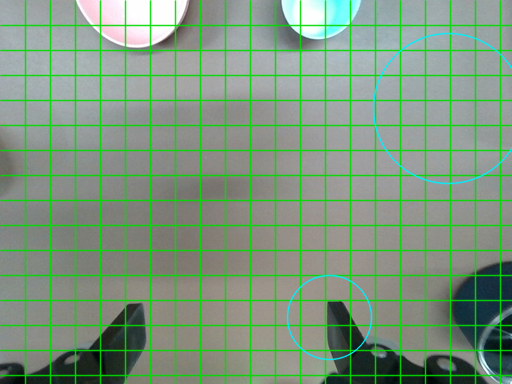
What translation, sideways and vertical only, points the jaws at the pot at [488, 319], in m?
right: 0.337 and down: 0.148
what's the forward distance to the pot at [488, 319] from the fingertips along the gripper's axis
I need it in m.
0.249
